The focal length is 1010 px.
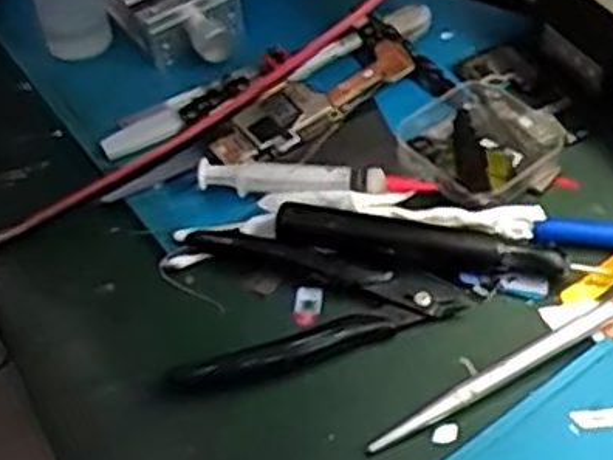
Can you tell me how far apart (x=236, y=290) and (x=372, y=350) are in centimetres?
6.9

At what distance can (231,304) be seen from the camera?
43.8cm

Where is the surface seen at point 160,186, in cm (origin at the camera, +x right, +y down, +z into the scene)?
(-7.0, -2.1, 48.1)

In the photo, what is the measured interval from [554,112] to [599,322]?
134 millimetres

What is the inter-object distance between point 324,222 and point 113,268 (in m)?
0.10

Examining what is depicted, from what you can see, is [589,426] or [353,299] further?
[353,299]

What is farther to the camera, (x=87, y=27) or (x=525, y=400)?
(x=87, y=27)

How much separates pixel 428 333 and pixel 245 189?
112 mm

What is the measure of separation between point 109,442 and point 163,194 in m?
0.13

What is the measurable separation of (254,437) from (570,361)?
0.421ft

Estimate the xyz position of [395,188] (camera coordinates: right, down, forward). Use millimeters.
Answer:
(40, -19, 457)

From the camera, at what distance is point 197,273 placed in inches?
17.63

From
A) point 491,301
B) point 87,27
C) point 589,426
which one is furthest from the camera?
point 87,27

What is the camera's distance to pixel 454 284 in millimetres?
427

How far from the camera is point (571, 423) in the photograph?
0.38 m

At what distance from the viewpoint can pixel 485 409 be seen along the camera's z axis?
1.275 ft

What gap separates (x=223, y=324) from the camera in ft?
1.40

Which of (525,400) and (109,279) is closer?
(525,400)

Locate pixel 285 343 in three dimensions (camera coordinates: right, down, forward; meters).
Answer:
(-0.008, 0.046, 0.408)

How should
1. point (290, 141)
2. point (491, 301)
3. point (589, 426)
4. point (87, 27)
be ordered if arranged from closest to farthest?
point (589, 426) < point (491, 301) < point (290, 141) < point (87, 27)

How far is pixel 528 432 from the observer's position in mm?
379

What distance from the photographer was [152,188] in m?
0.48

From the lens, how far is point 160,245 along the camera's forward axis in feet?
1.49
